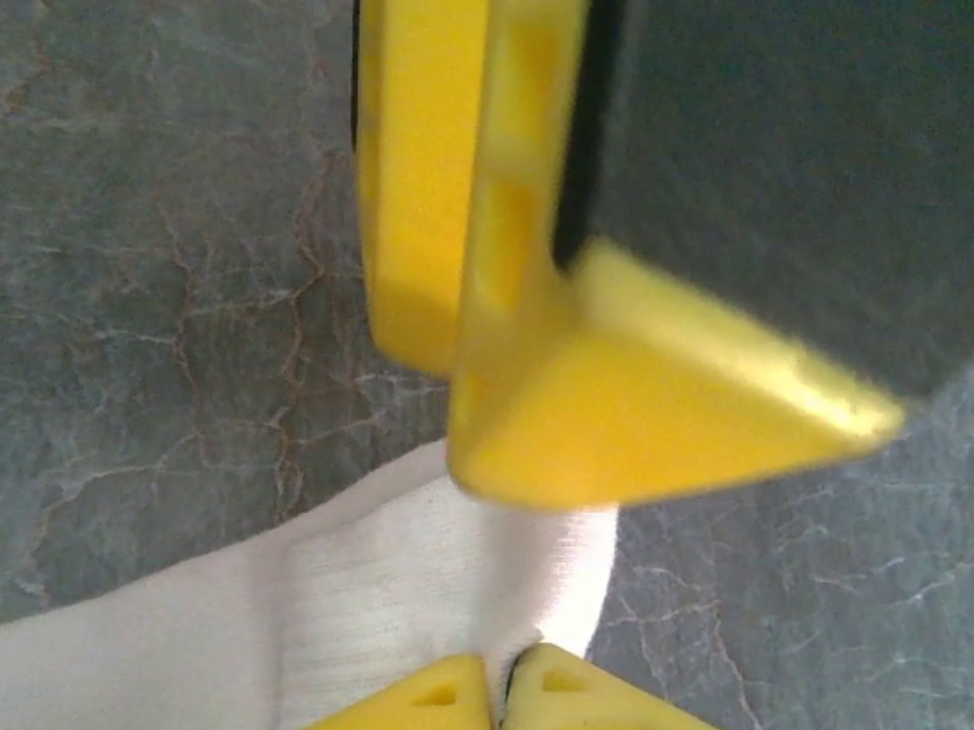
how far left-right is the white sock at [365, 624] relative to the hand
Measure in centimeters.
2.1cm to the left, approximately.
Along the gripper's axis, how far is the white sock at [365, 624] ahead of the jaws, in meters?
0.011m.
